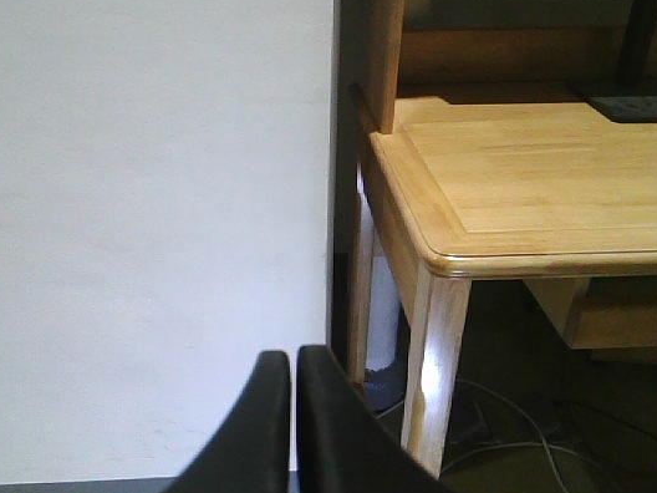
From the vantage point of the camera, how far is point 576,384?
1493mm

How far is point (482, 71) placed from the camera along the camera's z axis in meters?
0.996

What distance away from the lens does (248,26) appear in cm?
71.0

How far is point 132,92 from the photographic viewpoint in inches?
28.91

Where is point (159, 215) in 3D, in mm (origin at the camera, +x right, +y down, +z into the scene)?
(-227, -41, 822)

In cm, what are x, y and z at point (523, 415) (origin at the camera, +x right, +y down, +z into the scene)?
(42.8, 37.2, 140.6)

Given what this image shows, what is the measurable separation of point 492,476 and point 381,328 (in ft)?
1.115

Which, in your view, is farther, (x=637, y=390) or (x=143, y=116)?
(x=637, y=390)

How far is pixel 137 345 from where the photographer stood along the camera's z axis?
0.931 m

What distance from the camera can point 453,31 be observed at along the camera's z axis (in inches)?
37.93

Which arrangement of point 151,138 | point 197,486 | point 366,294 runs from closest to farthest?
point 197,486
point 151,138
point 366,294

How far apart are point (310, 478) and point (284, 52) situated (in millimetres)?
688

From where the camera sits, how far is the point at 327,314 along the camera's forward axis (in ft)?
3.093

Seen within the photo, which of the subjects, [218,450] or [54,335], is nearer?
[218,450]

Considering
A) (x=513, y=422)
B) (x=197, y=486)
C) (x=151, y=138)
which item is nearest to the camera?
(x=197, y=486)

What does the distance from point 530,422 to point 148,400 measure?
84.1 centimetres

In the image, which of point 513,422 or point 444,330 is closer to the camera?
point 444,330

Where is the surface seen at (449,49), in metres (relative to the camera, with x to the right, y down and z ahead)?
(0.188, -0.307, 0.973)

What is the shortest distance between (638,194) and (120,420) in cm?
81.9

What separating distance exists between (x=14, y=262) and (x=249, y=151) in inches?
14.42

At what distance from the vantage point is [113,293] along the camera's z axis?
878 millimetres

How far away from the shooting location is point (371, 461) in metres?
0.080

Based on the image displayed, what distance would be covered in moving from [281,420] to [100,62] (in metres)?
0.717
